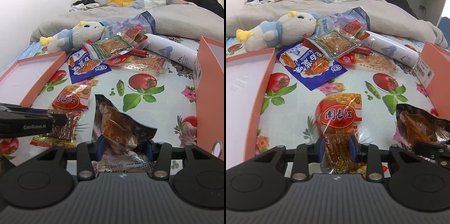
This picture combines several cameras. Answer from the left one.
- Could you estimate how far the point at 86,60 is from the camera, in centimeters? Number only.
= 36.0
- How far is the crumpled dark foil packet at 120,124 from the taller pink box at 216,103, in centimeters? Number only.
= 12.9
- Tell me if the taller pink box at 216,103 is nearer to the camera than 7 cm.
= no
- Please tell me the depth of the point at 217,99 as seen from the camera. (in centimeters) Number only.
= 12.2
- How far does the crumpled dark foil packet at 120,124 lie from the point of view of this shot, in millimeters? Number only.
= 129
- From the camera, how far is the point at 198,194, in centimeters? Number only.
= 3.6
